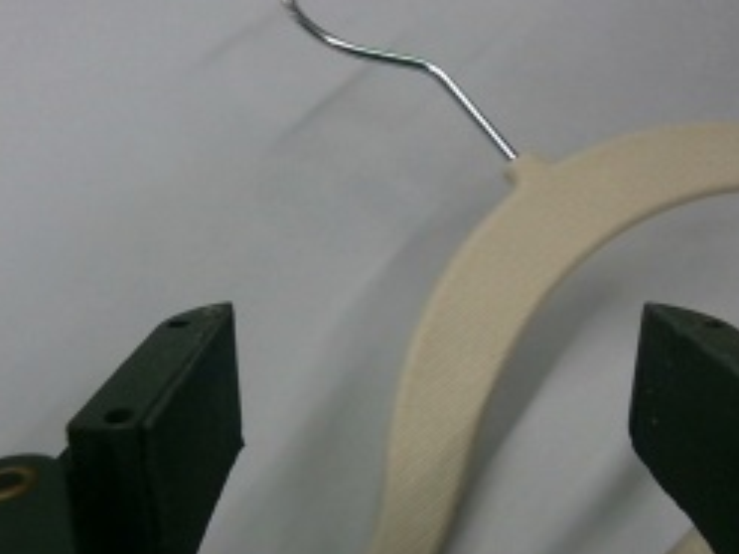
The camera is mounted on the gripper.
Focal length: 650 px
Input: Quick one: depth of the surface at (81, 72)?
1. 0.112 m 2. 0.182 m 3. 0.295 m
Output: 2.
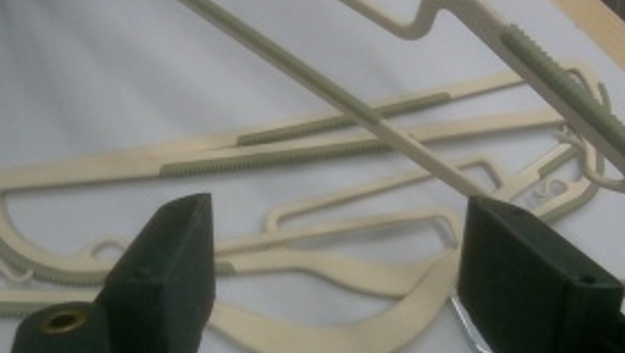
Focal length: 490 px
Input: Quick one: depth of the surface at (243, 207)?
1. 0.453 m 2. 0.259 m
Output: 2.
